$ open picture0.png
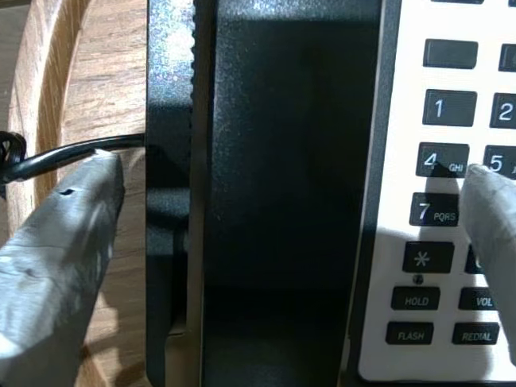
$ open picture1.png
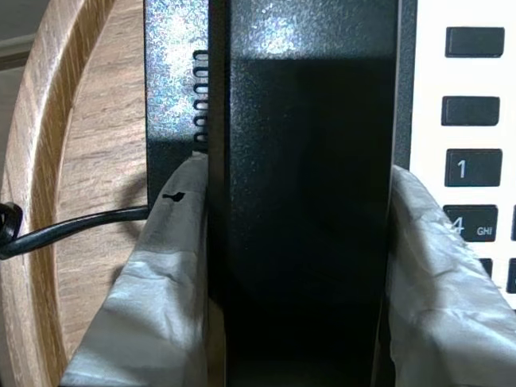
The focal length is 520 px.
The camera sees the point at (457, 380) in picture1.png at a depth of 75 mm.
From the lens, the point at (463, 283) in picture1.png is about 93 mm away.
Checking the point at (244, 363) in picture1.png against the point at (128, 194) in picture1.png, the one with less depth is the point at (244, 363) in picture1.png.
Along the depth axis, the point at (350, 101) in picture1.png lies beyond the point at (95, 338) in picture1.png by 23 mm.
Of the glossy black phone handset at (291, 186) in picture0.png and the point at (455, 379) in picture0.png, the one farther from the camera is the point at (455, 379) in picture0.png.
